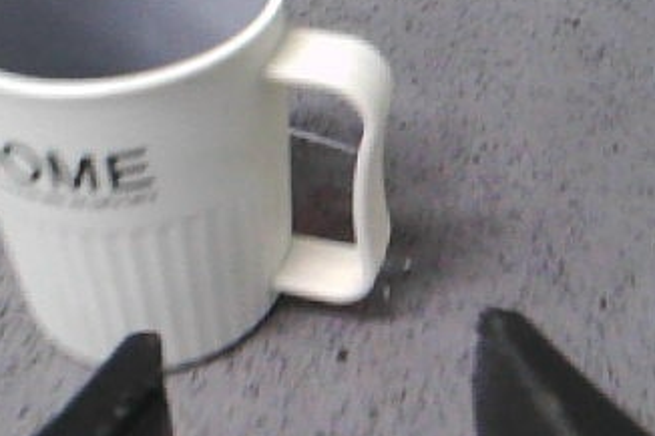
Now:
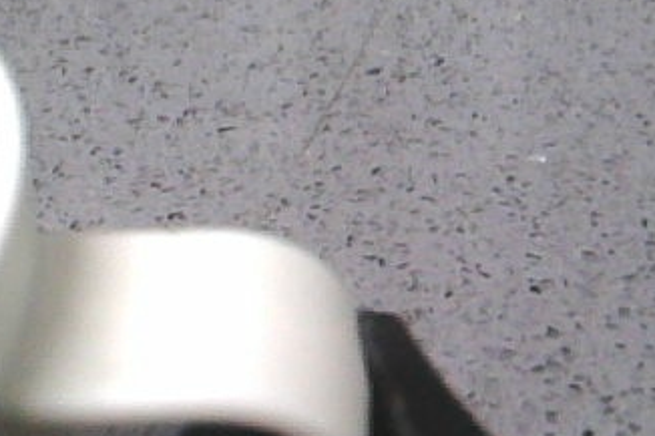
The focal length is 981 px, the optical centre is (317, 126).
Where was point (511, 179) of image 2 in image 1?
out of view
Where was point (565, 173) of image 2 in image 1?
out of view
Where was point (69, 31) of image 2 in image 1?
out of view
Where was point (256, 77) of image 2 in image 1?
out of view
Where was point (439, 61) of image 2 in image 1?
out of view
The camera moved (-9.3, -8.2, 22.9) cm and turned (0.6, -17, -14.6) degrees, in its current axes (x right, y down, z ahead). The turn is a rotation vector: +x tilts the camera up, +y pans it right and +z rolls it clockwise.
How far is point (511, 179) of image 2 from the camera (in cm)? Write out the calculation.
Match in image 1: out of view, so can't triangulate
Depth by eye ≈ 21.6 cm
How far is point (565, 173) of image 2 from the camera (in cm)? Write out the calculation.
Match in image 1: out of view, so can't triangulate
Depth by eye ≈ 21.9 cm
